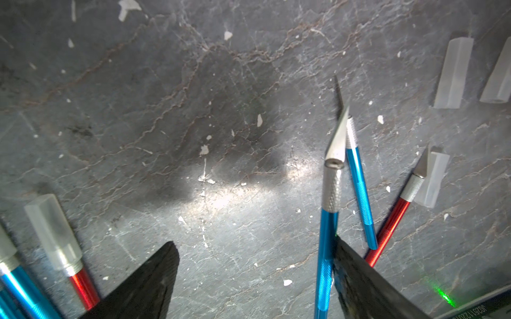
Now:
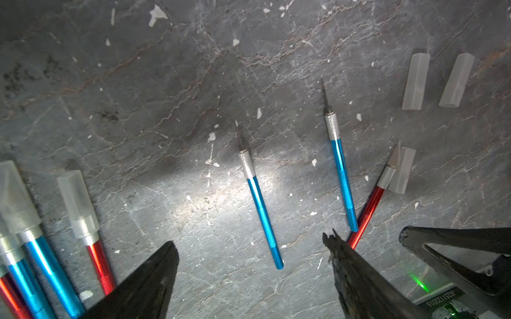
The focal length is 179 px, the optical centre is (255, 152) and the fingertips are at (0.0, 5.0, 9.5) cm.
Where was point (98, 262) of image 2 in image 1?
[83, 292]
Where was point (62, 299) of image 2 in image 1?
out of view
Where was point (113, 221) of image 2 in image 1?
[98, 246]
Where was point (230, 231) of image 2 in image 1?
[230, 252]
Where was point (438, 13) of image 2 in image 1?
out of view
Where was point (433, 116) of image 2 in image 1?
[472, 114]
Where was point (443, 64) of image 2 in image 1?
[488, 50]
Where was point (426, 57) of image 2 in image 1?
[468, 42]
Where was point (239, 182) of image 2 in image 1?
[239, 199]
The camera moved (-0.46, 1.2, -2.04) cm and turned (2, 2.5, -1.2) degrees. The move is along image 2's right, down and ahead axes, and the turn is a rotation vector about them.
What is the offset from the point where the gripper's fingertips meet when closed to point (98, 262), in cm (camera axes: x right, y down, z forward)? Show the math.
Same point in image 1: (83, 292)
Lens distortion: small
Corrected for the turn = (83, 292) rotated by (-2, -2.5, 1.2) degrees = (59, 305)
Parallax in y = 305 − 262 = 43 px
Pixels from centre = 305 − 152 = 153 px
Depth = (focal length × move down − pixels from centre × move ahead) / parallax = (179 × 1.2 − 153 × (-2.04)) / 43 = (214.8 − (-312.12)) / 43 = 526.92 / 43 = 12.3 cm
Right of the camera ≈ -10.8 cm
Down from the camera ≈ 7.1 cm
From the fingertips = (right, down, depth) − fingertips = (-10.8, 7.1, 12.3) − (0.0, 5.0, 9.5) = (-10.8, 2.1, 2.8) cm
Between the fingers? no
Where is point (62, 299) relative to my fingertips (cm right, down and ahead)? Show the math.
Same point in image 1: out of view, so can't triangulate
Estimated depth ≈ 12.9 cm
Right of the camera ≈ -13.9 cm
Down from the camera ≈ 10.0 cm
From the fingertips = (right, down, depth) − fingertips = (-13.9, 10.0, 12.9) − (0.0, 5.0, 9.5) = (-13.9, 5.0, 3.4) cm
Between the fingers? no
